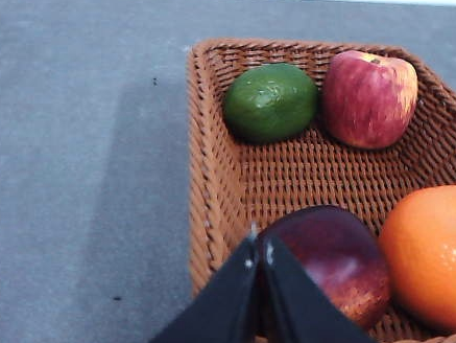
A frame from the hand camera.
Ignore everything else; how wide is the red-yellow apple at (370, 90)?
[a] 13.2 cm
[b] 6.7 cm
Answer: [b] 6.7 cm
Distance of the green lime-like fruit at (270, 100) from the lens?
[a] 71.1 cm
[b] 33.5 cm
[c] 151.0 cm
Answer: [b] 33.5 cm
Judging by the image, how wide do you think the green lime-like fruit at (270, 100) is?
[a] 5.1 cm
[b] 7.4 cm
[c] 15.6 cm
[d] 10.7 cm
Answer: [b] 7.4 cm
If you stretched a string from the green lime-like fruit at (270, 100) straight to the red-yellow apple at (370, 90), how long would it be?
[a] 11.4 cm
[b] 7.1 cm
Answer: [b] 7.1 cm
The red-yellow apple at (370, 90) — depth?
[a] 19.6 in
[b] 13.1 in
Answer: [b] 13.1 in
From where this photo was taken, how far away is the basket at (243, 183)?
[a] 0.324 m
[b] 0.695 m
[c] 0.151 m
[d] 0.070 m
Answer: [a] 0.324 m
